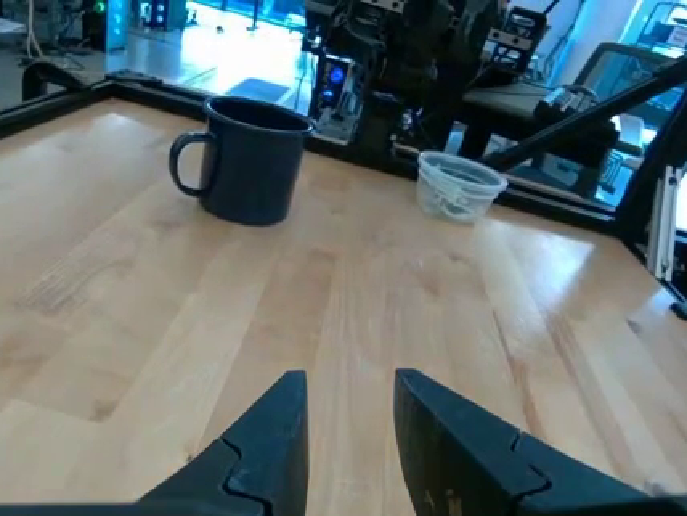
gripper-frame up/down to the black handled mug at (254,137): Up by 0.03 metres
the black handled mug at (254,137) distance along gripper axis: 0.35 metres
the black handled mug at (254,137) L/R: Left
